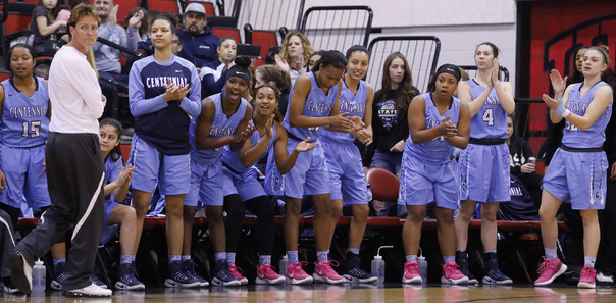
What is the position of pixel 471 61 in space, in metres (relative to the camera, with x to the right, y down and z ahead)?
(2.05, -1.13, 24.63)

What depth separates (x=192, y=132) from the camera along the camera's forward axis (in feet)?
45.7

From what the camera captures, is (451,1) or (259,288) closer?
(259,288)

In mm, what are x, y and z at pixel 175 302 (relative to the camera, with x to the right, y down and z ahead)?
(-723, 826, 10742)

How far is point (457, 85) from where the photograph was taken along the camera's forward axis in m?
15.5

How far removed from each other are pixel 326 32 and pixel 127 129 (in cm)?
814

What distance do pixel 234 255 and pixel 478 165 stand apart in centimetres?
221

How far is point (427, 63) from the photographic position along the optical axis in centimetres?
2434

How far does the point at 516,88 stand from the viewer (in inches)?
954

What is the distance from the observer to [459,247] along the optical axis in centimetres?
1539

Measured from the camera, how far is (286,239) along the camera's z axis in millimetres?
14485

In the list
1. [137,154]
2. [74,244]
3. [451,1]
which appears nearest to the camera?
[74,244]

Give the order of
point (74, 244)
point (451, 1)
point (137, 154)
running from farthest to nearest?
point (451, 1)
point (137, 154)
point (74, 244)

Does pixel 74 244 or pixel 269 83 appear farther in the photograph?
pixel 269 83

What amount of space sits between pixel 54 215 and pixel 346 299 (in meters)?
1.78

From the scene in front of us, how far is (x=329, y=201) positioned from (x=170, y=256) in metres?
1.61

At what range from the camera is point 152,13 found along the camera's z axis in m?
20.6

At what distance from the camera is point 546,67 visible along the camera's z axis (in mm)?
24410

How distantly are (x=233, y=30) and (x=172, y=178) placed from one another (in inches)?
416

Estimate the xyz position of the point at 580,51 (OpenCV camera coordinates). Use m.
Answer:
(2.14, -0.78, 15.36)

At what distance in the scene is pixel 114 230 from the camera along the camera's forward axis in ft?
44.4

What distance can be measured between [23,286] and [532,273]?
22.4 ft

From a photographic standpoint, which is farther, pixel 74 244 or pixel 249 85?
pixel 249 85
